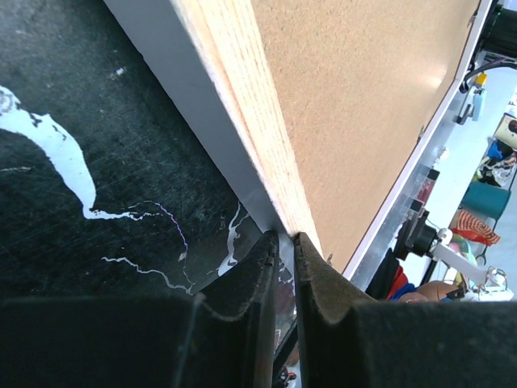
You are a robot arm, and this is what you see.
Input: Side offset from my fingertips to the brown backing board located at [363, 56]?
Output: About 3.7 centimetres to the right, I think.
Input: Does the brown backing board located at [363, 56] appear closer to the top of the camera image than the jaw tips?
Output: Yes.
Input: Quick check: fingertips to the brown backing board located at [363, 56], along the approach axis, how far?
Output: It's 7.3 centimetres.
